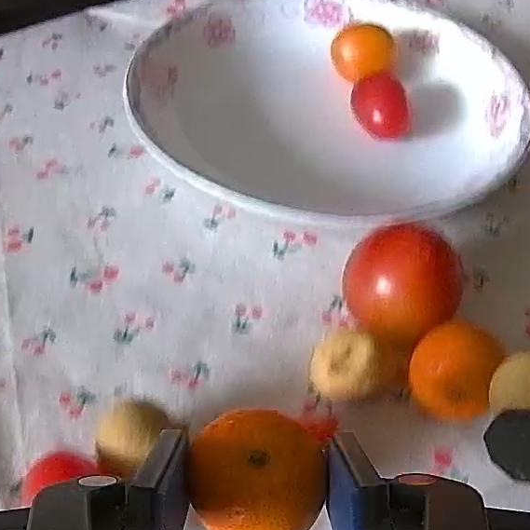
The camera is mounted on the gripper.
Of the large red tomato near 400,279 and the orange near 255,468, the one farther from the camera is the large red tomato.
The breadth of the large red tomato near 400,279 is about 1.6 inches.
